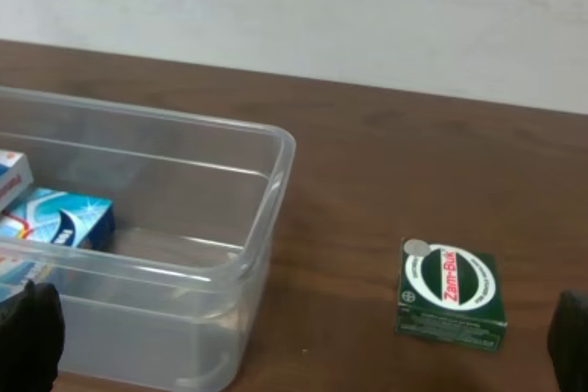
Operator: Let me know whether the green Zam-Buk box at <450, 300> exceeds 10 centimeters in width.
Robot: no
